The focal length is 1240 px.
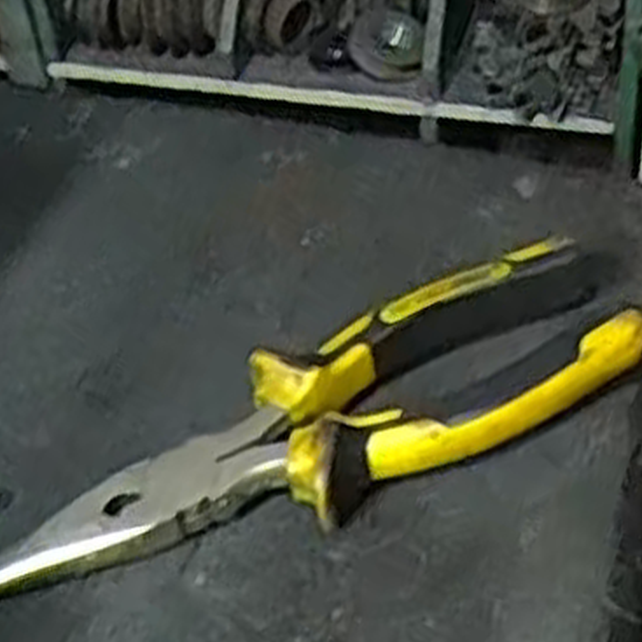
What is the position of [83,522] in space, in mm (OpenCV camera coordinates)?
(-60, 51, 317)

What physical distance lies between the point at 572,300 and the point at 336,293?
73 millimetres

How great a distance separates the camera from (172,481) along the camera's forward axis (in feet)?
1.053

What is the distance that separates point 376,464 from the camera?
1.042ft

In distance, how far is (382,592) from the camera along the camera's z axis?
12.17 inches

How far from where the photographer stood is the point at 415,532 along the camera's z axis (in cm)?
31.9

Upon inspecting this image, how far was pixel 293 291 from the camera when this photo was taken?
391mm

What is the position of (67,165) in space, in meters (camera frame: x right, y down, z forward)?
(-0.092, -0.057, 0.448)

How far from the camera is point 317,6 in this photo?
1.342 metres

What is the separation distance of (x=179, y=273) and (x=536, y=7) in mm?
841

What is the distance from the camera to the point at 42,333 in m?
0.386

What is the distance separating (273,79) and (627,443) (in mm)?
1024

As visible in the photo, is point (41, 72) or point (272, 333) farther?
point (41, 72)

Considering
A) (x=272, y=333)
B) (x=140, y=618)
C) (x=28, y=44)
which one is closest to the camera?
(x=140, y=618)

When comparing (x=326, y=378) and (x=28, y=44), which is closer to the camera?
(x=326, y=378)

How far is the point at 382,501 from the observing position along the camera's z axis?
326mm

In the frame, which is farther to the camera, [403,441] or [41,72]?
[41,72]

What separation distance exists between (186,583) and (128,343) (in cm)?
9.0

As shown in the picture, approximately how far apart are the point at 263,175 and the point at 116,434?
11.5 centimetres

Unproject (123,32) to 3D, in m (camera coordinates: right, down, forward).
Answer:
(-0.213, -0.311, 1.322)

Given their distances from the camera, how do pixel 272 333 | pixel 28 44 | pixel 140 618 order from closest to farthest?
pixel 140 618, pixel 272 333, pixel 28 44

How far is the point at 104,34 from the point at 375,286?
1016 mm

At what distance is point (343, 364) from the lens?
0.338 m
